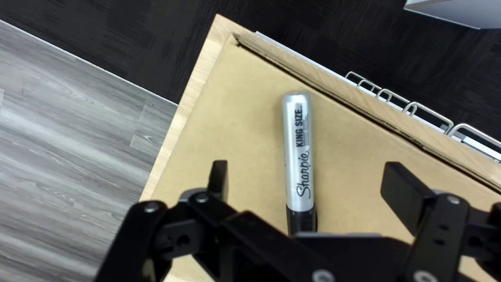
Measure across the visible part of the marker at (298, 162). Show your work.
True size ≈ 2.0 cm
Opposite edges: (284, 164), (312, 162)
Size in pixels = √((312 - 284)² + (164 - 162)²) = 28 px
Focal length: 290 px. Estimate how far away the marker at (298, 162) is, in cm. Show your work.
Depth = focal length × true size / size in pixels = 290 × 2.0 / 28 = 20.7 cm
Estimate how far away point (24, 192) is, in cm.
137.9
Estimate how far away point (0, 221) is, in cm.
144.2
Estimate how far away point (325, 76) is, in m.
0.290
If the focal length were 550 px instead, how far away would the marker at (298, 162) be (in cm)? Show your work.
Depth = focal length × true size / size in pixels = 550 × 2.0 / 28 = 39.3 cm
